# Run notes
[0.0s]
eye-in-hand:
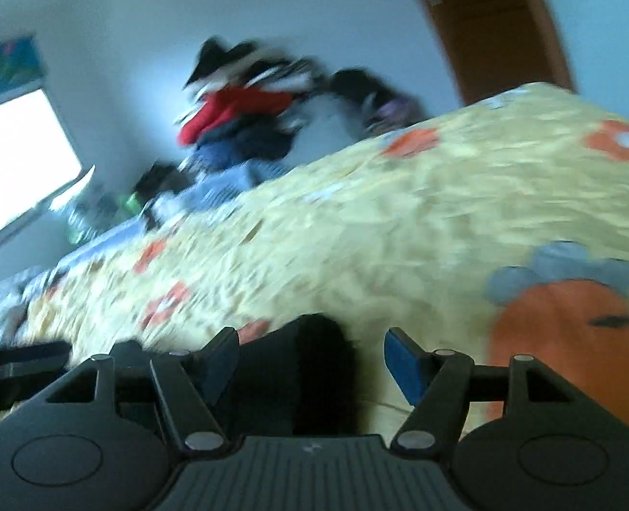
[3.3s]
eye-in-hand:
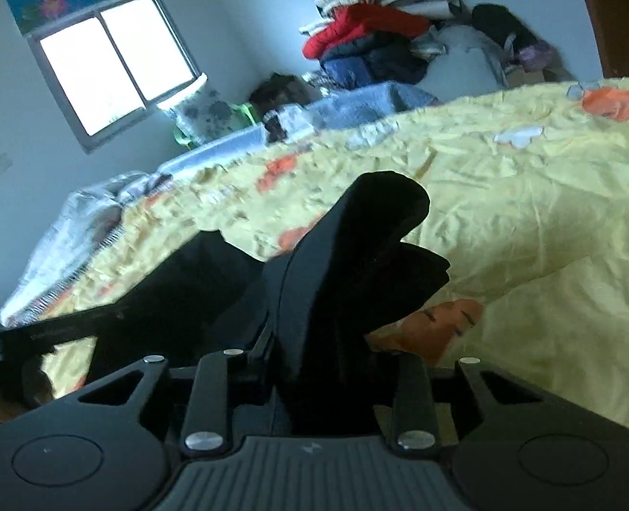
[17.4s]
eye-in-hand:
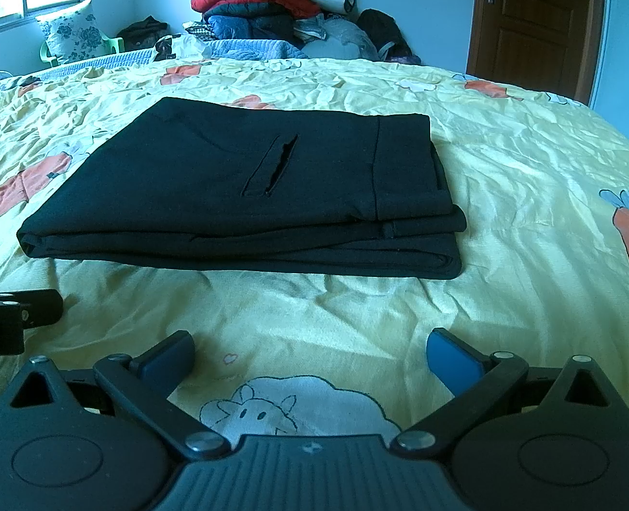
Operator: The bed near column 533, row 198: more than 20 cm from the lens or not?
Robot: yes
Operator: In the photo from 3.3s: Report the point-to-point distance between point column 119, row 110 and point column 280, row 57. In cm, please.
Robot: approximately 135 cm
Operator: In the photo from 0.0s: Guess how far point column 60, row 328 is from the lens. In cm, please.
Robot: approximately 62 cm
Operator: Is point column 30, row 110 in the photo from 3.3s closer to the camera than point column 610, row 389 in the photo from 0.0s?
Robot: no
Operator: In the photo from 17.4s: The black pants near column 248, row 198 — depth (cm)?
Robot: approximately 20 cm
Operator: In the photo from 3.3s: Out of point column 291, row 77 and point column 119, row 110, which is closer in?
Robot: point column 119, row 110
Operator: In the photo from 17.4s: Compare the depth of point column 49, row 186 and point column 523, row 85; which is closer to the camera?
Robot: point column 49, row 186
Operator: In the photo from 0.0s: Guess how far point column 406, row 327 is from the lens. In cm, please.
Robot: approximately 23 cm
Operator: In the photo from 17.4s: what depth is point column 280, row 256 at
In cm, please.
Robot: approximately 18 cm
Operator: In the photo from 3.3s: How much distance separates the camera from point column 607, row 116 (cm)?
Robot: approximately 29 cm
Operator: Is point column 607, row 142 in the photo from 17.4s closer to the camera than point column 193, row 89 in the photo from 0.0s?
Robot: yes
